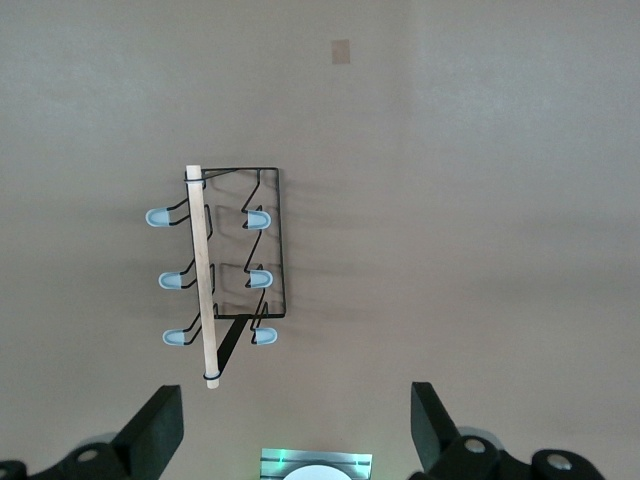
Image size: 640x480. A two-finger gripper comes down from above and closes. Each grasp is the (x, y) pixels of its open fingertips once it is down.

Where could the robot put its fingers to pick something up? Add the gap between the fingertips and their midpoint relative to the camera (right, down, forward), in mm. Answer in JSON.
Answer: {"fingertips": [[167, 195], [173, 230]], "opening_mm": 41, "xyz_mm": [-175, -36, 445]}

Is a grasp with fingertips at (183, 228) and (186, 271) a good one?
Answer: No

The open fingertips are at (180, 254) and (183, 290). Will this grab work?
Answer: Yes

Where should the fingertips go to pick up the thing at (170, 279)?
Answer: [[154, 267], [206, 276]]

